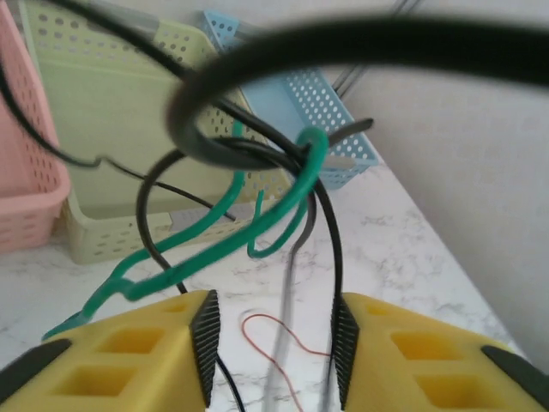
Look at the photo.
**Question:** Based on this photo, what's the distance between the spot at (223, 312) and the spot at (226, 125) (cm)? Number only.
**Answer:** 23.1

**Question:** Judge whether the spot at (117, 324) lies more than 4.4 centimetres away from the camera. Write 1 for yes and 0 for no.
**Answer:** 1

**Question:** Say how far the spot at (117, 324) is from the spot at (455, 206). (Unit: cm) Number only.
**Answer:** 73.5

**Question:** i need the depth for the spot at (108, 274)
(Unit: cm) Number only.
**Answer:** 29.0

**Question:** What's the camera depth reading for the spot at (226, 125) (cm)? Number only.
**Answer:** 43.0

**Question:** Work out how much farther the spot at (223, 312) lies from the camera than the spot at (21, 348) does. (Unit: cm) Number only.
**Answer:** 9.4

**Question:** What's the depth to the spot at (455, 206) (cm)? Number only.
**Answer:** 68.2

**Question:** Not the pixel distance, the real one: how far is the spot at (21, 348) from the spot at (108, 274) (cm)? Number only.
**Answer:** 7.8

